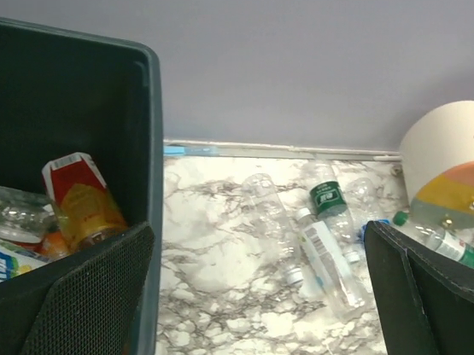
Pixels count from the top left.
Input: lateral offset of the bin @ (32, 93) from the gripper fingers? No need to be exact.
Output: Left: 25cm.
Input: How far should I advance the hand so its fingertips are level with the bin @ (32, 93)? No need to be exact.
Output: 24cm.
